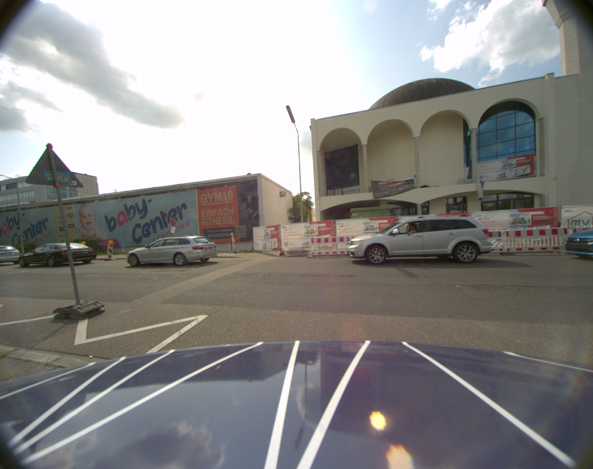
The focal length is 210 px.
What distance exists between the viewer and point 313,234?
42.0 feet

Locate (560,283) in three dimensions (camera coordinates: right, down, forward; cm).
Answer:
(624, 111, 495)

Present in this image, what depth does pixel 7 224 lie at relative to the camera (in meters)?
31.4

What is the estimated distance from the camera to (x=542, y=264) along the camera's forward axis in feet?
23.5

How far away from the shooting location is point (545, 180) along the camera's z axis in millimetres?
15594

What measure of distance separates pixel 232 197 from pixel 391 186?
51.4 ft

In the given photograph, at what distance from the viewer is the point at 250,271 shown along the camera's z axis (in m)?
8.35

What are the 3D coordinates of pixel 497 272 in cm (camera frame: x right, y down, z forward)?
(603, 108, 629)

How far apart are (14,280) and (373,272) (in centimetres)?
1539

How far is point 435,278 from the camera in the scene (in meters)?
5.93

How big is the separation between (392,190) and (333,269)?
1369 centimetres

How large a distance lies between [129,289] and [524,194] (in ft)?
86.9

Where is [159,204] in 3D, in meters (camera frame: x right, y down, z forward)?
(-16.16, -3.79, 24.32)

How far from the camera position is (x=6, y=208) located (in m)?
30.8

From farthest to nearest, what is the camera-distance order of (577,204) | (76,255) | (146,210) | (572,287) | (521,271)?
(146,210), (577,204), (76,255), (521,271), (572,287)

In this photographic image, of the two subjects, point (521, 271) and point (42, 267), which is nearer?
point (521, 271)

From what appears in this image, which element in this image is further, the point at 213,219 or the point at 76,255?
the point at 213,219

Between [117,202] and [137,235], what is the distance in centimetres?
510

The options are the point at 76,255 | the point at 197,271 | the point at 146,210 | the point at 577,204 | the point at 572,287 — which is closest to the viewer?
the point at 572,287

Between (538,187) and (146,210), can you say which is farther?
(146,210)

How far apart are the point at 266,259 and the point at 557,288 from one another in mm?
11446

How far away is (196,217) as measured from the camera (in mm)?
23266

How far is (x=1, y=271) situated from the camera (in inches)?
493
